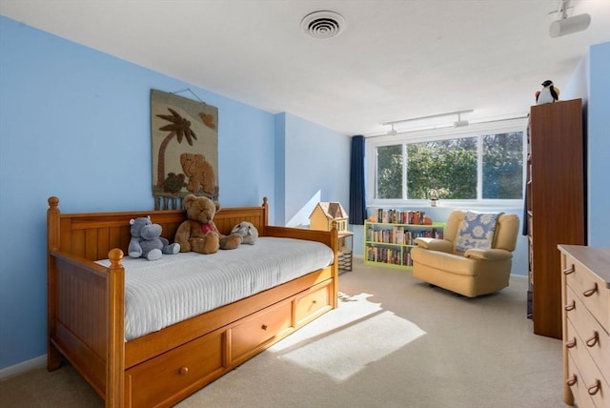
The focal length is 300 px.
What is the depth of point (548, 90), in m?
2.438
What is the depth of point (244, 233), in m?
2.924
